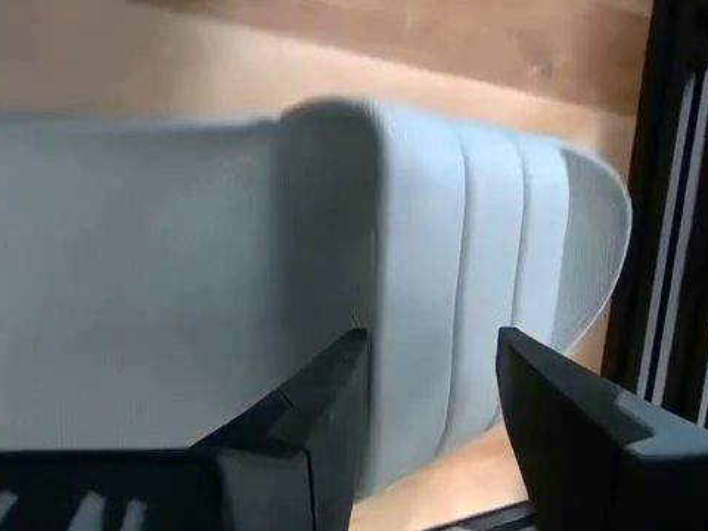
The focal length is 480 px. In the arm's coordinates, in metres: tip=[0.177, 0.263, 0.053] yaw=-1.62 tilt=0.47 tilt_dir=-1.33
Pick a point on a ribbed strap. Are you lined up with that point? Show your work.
Ribbed strap: pixel (431, 295)
Where the gripper would land: (434, 342)
Error right in the picture: about -0.001 m
Error up in the picture: about 0.011 m
Picture right, in the arm's axes = (cos(yaw), sin(yaw)) = (cos(-1.62), sin(-1.62)) = (-0.049, -0.999)
Picture up, in the arm's axes = (-sin(yaw), cos(yaw)) = (0.999, -0.049)
Move = error right * picture right + error up * picture up = -0.001 * (-0.049, -0.999) + 0.011 * (0.999, -0.049) = (0.011, 0.000) m
Goal = tip + move = (0.177, 0.263) + (0.011, 0.000) = (0.188, 0.263) m
Length of the move = sqrt(0.011^2 + 0.000^2) = 0.011 m
Lined up (within 0.02 m)? 0.011 < 0.02, so yes
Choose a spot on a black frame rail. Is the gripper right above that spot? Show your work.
Black frame rail: pixel (679, 221)
Where the gripper would land: (434, 342)
Error right in the picture: about 0.163 m
Error up in the picture: about 0.012 m
Picture right, in the arm's axes = (cos(yaw), sin(yaw)) = (cos(-1.62), sin(-1.62)) = (-0.049, -0.999)
Picture up, in the arm's axes = (-sin(yaw), cos(yaw)) = (0.999, -0.049)
Move = error right * picture right + error up * picture up = 0.163 * (-0.049, -0.999) + 0.012 * (0.999, -0.049) = (0.004, -0.163) m
Goal = tip + move = (0.177, 0.263) + (0.004, -0.163) = (0.181, 0.100) m
Length of the move = sqrt(0.004^2 + (-0.163)^2) = 0.163 m
Lined up (within 0.02 m)? 0.163 >= 0.02, so no
